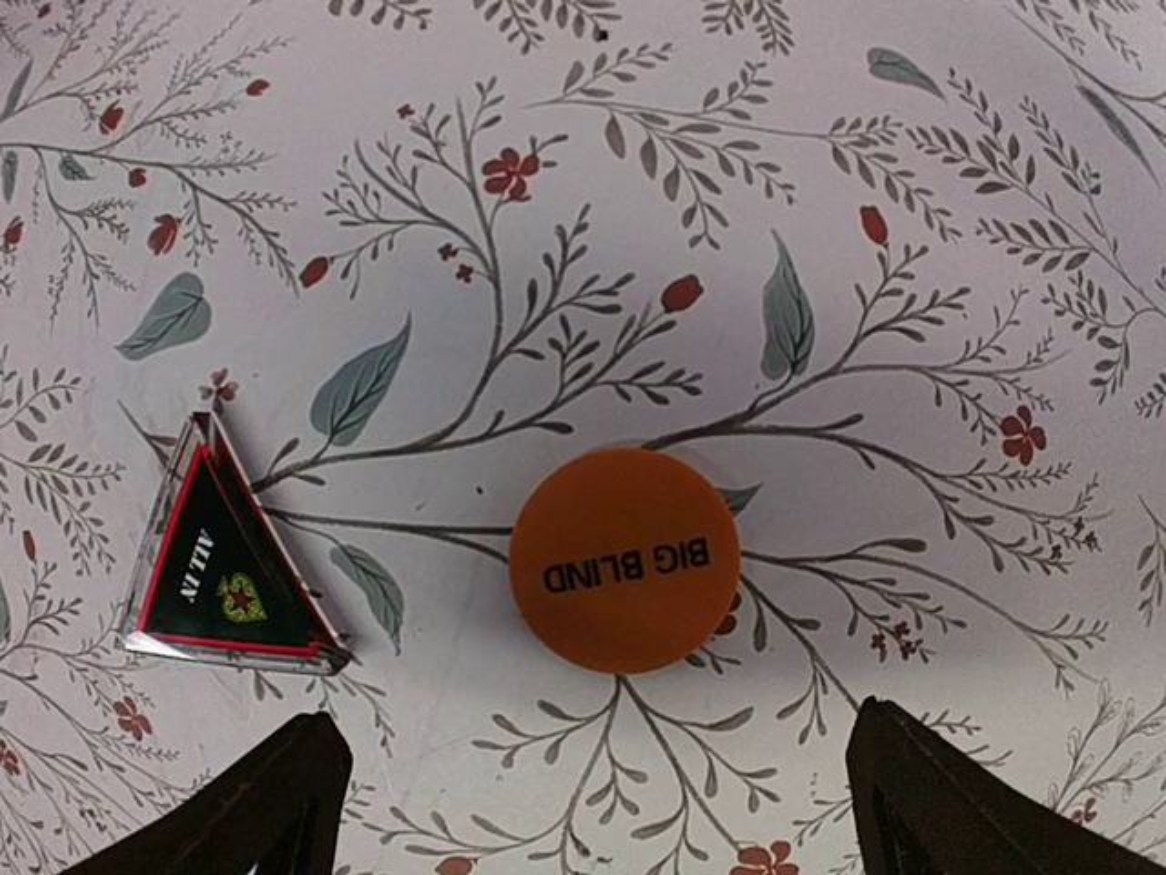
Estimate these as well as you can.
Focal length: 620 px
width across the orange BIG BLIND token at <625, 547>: 4.8 centimeters
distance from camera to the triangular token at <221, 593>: 12.9 centimeters
